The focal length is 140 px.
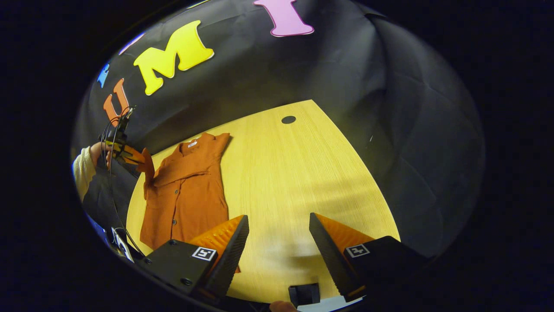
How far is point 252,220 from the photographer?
277mm

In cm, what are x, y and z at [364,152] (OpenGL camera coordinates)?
(57.7, 5.4, -79.9)

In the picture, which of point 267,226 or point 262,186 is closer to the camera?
point 267,226

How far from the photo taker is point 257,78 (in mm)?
456

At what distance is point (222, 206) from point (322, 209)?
9.36 inches

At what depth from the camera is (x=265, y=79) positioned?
0.463 meters

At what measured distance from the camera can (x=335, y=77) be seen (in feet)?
1.484

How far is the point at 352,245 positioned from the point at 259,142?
428 mm

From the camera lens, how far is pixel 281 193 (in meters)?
0.309

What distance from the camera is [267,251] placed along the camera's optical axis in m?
0.219

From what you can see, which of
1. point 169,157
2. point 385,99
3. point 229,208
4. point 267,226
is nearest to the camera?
point 267,226

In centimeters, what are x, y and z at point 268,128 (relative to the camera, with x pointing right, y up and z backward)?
(-3.7, 13.1, -50.7)

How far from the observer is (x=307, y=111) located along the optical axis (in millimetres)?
528

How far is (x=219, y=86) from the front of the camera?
0.444m

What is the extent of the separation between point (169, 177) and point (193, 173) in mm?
160

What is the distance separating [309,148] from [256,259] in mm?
342

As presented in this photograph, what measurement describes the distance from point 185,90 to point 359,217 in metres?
0.726

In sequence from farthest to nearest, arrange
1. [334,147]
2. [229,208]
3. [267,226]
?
[334,147] > [229,208] > [267,226]

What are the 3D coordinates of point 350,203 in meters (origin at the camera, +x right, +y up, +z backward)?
(0.149, -0.103, -0.247)

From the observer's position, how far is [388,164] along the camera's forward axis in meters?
0.553

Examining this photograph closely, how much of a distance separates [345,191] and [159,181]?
69.8 centimetres

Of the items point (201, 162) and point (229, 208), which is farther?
point (201, 162)

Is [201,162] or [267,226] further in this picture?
[201,162]
